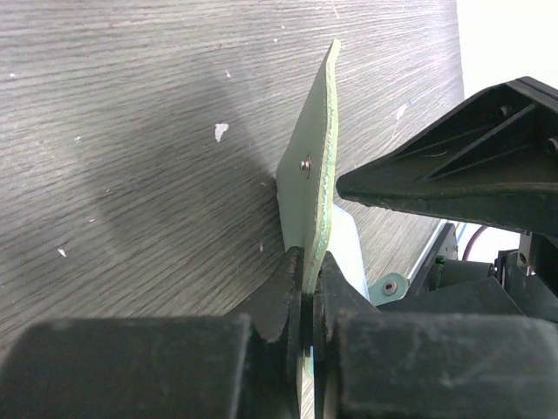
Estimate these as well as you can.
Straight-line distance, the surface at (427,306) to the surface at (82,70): 19.1 cm.
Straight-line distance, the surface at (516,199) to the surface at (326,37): 18.1 cm.
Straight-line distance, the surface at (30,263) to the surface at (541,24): 63.2 cm.
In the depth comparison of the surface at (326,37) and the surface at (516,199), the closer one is the surface at (516,199).
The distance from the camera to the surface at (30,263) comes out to 11.8 cm.
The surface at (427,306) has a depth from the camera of 20.1 cm.
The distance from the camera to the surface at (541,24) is 48.6 cm.
